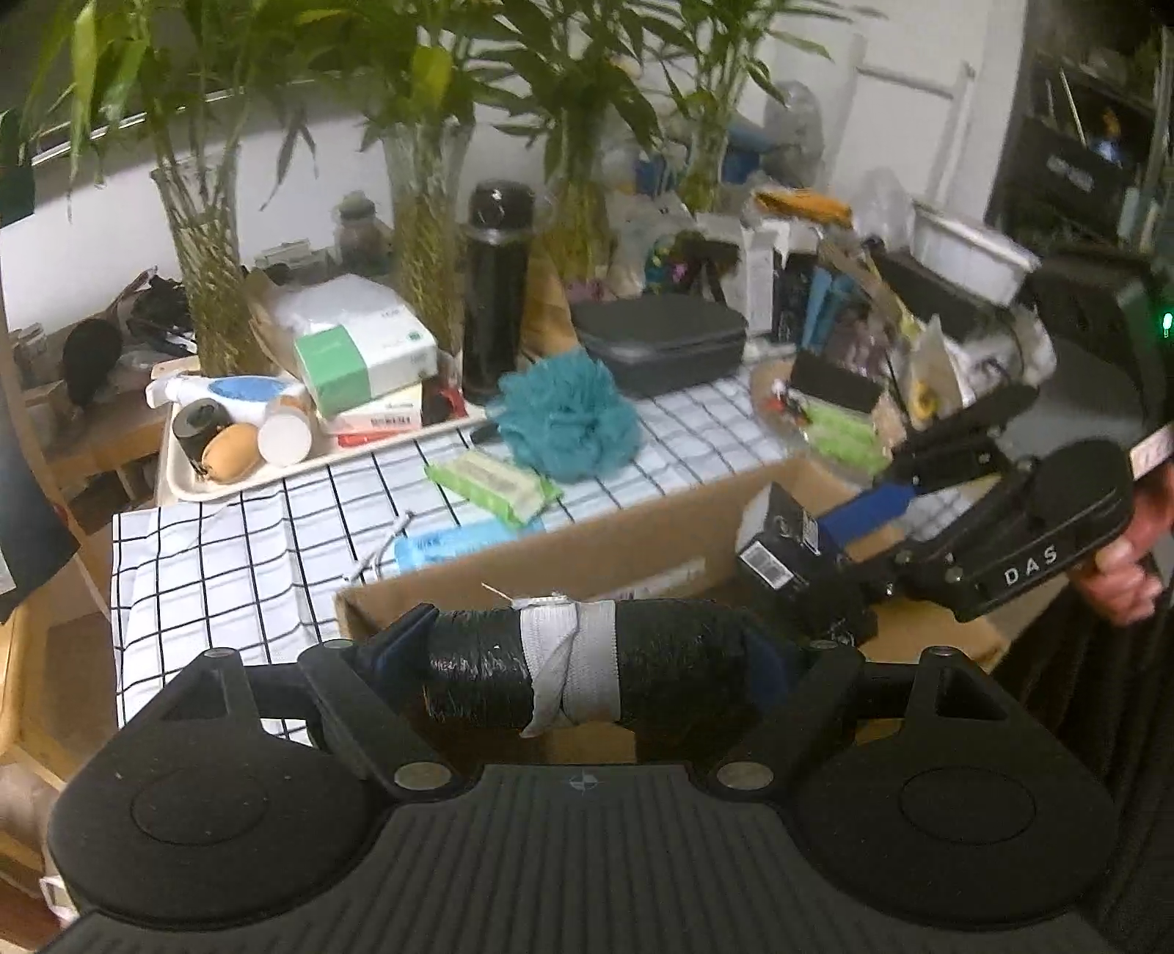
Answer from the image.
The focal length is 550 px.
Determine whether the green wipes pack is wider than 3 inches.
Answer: no
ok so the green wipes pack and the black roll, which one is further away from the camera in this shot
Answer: green wipes pack
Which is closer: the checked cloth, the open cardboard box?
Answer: open cardboard box
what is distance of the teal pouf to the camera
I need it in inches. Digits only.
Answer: 18.3
